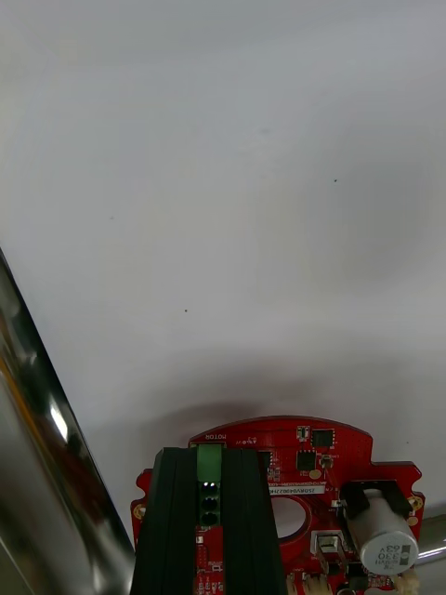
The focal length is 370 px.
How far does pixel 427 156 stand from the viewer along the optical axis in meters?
0.10

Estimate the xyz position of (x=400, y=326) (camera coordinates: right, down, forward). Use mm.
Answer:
(62, 13, 121)

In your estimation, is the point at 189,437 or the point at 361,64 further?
the point at 189,437

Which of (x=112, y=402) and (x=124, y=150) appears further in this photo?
(x=112, y=402)

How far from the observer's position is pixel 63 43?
8.7 centimetres

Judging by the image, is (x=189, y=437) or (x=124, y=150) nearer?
(x=124, y=150)

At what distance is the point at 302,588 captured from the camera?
116 mm

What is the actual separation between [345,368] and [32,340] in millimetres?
102

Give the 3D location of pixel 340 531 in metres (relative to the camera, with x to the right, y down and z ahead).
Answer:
(0.040, 0.078, 0.115)

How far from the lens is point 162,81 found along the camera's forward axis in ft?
0.30

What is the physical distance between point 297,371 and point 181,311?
45 millimetres

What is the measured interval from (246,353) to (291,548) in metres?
0.07

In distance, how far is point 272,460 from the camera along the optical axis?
112 mm

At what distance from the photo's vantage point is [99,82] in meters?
0.09

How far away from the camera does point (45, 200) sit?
3.86 inches

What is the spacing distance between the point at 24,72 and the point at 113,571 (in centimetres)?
16.9

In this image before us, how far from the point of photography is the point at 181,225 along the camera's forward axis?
0.10 metres

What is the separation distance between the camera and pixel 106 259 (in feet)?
0.34

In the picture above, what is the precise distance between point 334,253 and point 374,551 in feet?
0.28

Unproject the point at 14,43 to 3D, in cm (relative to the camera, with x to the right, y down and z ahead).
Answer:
(-4.7, -5.8, 8.5)

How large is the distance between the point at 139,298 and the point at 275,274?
4.2 centimetres
